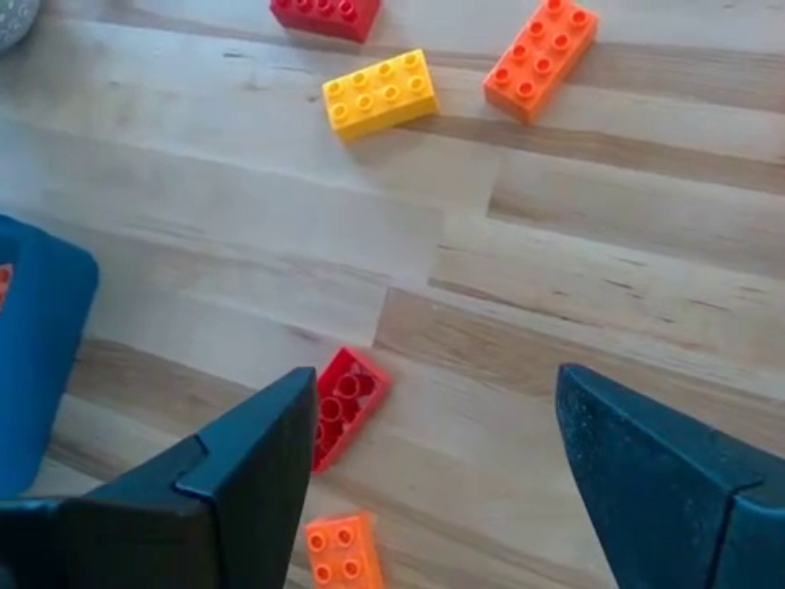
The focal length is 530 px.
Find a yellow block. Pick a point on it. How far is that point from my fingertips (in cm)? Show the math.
Where the fingertips would meet: at (445, 387), depth ≈ 10.9 cm
Yellow block: at (380, 97), depth ≈ 31.4 cm
Forward = object depth - fingertip depth = 31.4 - 10.9 = 20.5 cm
Right of the fingertips ≈ -1.9 cm
Down from the fingertips ≈ -13.6 cm
Total distance = sqrt(forward^2 + right^2 + down^2) = sqrt(20.5^2 + (-1.9)^2 + (-13.6)^2) = 24.7 cm
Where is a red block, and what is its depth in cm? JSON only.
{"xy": [352, 382], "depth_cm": 29.9}
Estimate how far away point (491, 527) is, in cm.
28.3
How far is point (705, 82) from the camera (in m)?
0.293
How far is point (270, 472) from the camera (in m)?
0.076
